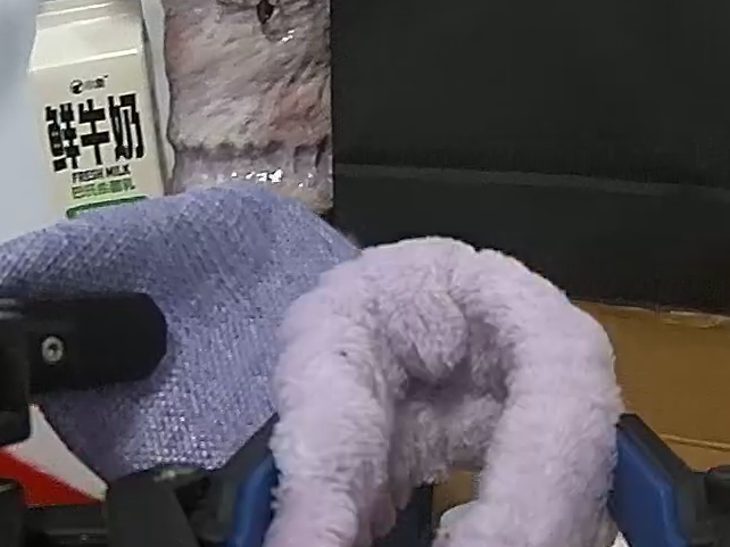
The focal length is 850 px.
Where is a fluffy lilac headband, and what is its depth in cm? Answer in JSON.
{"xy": [430, 358], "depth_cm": 13.9}
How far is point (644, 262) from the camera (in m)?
0.41
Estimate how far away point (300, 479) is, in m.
0.11
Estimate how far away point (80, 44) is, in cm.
45.6
